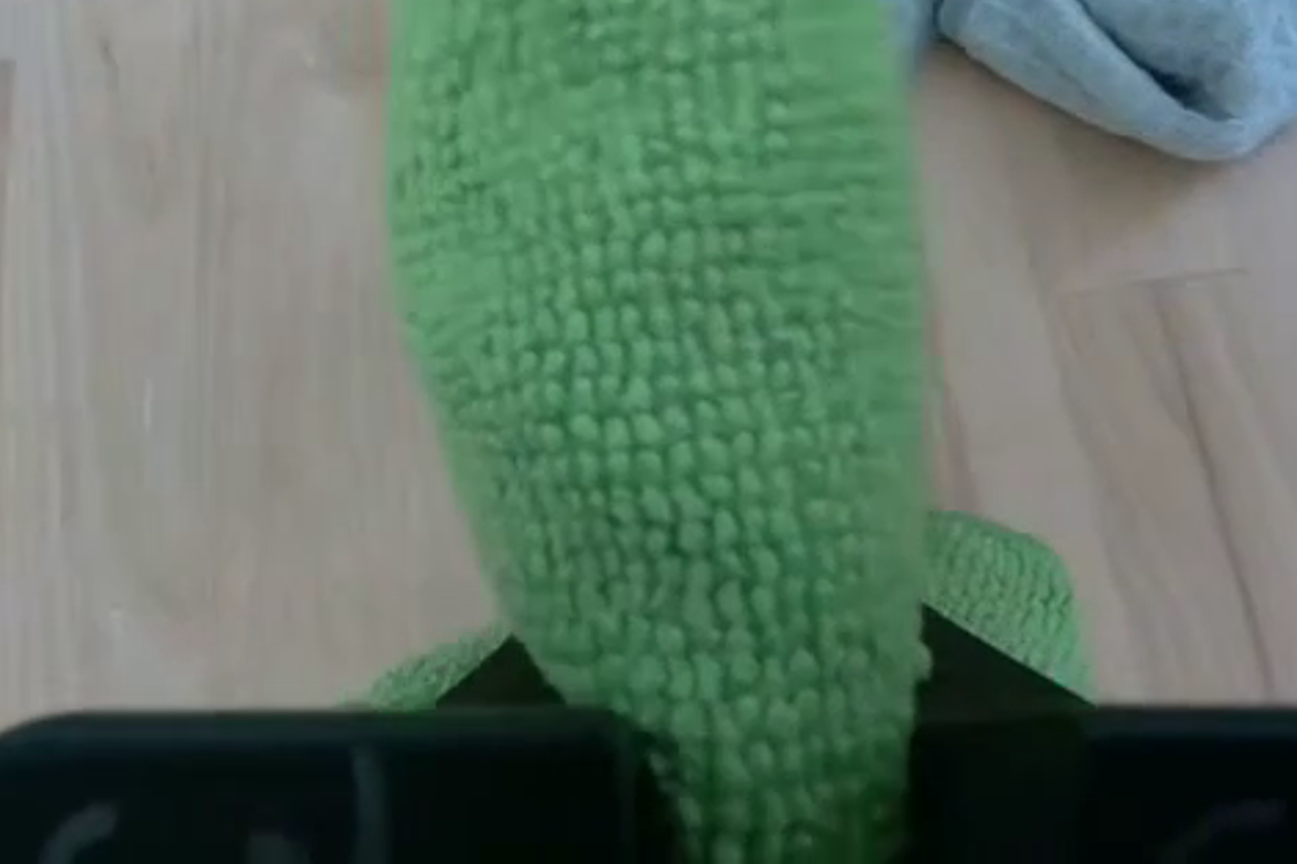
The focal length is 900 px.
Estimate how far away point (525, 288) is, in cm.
6.7
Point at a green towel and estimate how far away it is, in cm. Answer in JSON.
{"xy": [669, 506], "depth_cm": 6.3}
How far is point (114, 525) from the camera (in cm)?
18.6
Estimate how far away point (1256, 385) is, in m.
0.185
